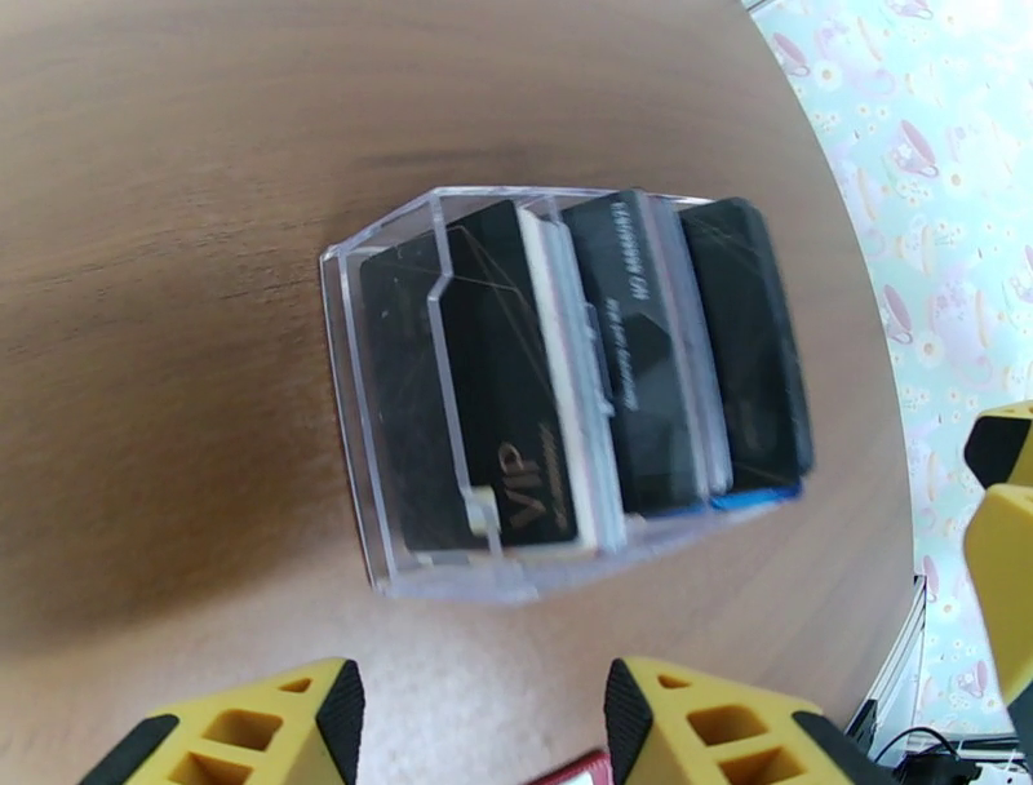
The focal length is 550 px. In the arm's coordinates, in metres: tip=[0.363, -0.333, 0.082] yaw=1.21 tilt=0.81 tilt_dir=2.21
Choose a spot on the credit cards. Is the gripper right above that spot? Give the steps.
Credit cards: at (646, 349)
Where the gripper would land: (377, 606)
Offset right in the image ≈ 0.048 m
Offset up in the image ≈ 0.069 m
Image right, in the arm's axes = (cos(yaw), sin(yaw)) = (cos(1.21), sin(1.21)) = (0.353, 0.936)
Image up, in the arm's axes = (-sin(yaw), cos(yaw)) = (-0.936, 0.353)
Move = offset right · image right + offset up · image up = 0.048 · (0.353, 0.936) + 0.069 · (-0.936, 0.353) = (-0.048, 0.069) m
Target = tip + move = (0.363, -0.333) + (-0.048, 0.069) = (0.315, -0.264) m
Distance to move = √((-0.048)² + 0.069²) = 0.084 m
Lined up (within 0.02 m)? 0.084 ≥ 0.02, so no
